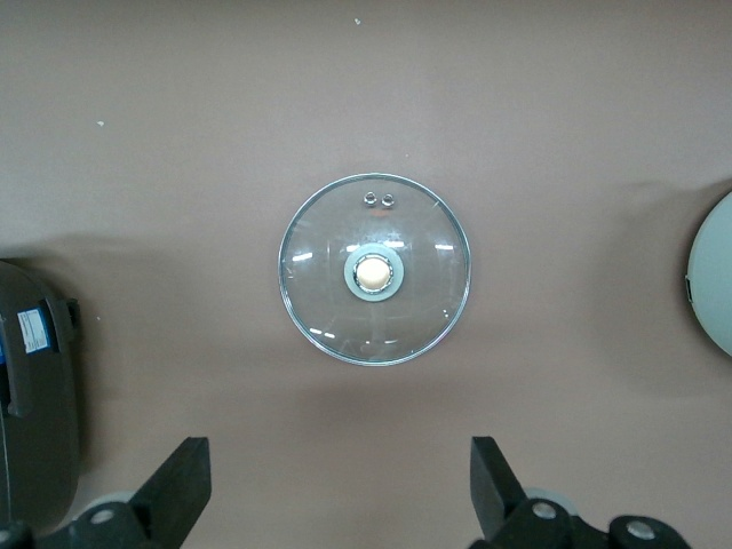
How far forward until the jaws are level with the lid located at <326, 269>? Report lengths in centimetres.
39.3 centimetres or so.
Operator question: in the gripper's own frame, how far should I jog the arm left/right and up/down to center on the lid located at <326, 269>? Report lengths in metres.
You'd move 0.044 metres left and 0.040 metres up.
